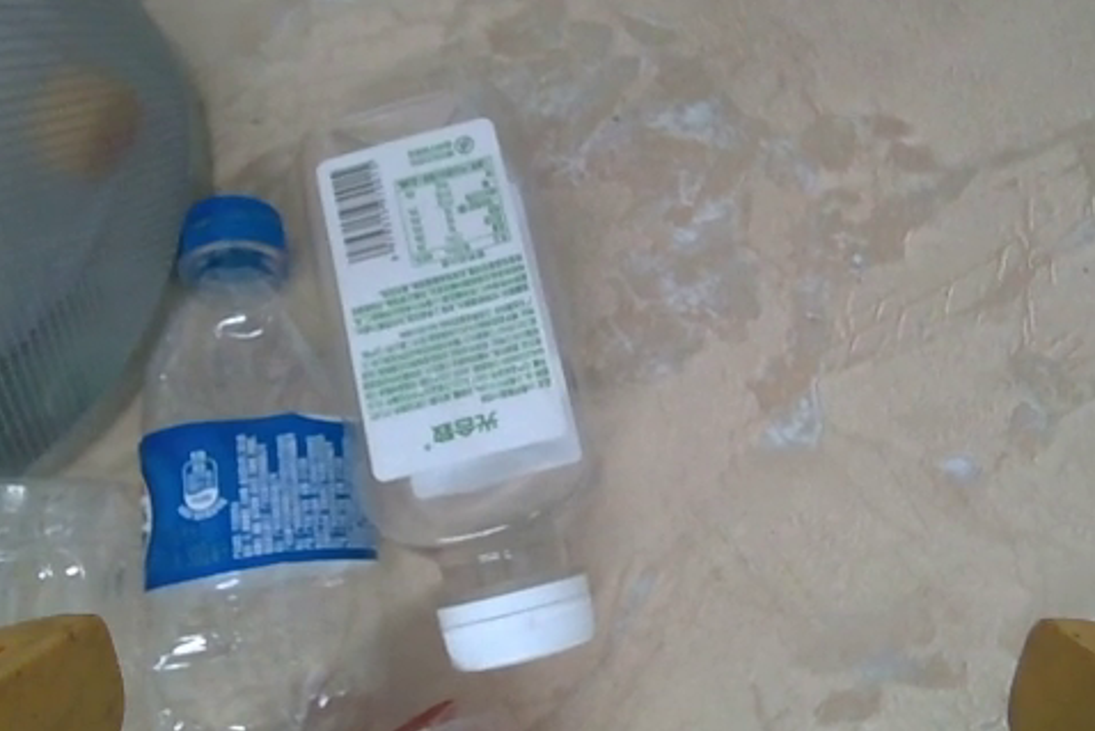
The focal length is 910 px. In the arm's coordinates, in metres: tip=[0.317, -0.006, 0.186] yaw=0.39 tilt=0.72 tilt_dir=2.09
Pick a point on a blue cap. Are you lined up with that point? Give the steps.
Blue cap: at (221, 221)
Where the gripper would land, going straight down: (634, 600)
Gap right in the image ≈ -0.121 m
Gap up in the image ≈ 0.109 m
Image right, in the arm's axes = (cos(yaw), sin(yaw)) = (cos(0.39), sin(0.39)) = (0.925, 0.380)
Image up, in the arm's axes = (-sin(yaw), cos(yaw)) = (-0.380, 0.925)
Move = gap right · image right + gap up · image up = -0.121 · (0.925, 0.380) + 0.109 · (-0.380, 0.925) = (-0.153, 0.055) m
Goal = tip + move = (0.317, -0.006) + (-0.153, 0.055) = (0.164, 0.049) m
Distance to move = √((-0.153)² + 0.055²) = 0.163 m
Lined up (within 0.02 m)? 0.163 ≥ 0.02, so no
